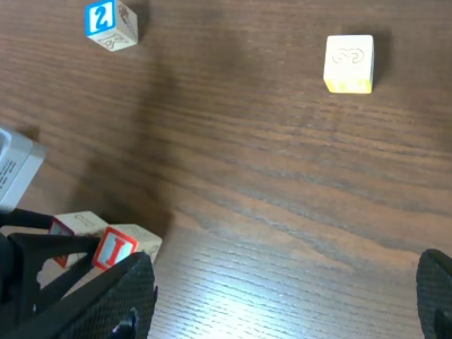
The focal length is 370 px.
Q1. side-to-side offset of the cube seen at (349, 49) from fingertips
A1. Right by 0.044 meters.

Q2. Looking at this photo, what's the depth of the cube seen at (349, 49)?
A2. 0.237 meters.

